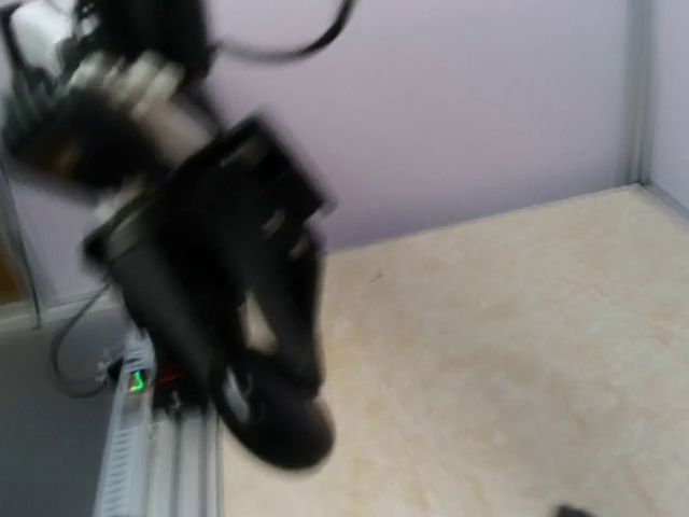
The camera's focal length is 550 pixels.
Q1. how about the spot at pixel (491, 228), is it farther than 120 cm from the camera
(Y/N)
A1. N

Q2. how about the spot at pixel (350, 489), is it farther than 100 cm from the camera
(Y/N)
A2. N

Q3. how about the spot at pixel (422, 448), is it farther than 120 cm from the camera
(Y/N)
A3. N

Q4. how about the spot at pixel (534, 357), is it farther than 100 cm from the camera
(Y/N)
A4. N

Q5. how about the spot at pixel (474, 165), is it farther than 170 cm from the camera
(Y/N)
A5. N

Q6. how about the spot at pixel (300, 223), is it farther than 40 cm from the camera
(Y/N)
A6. N

